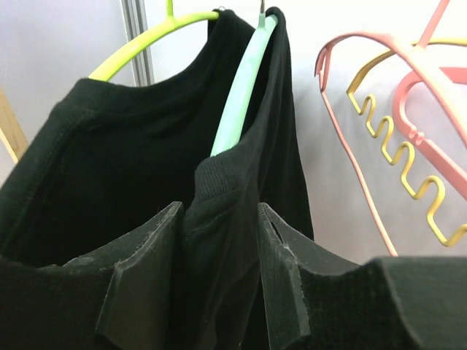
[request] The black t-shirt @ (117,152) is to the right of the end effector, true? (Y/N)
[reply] N
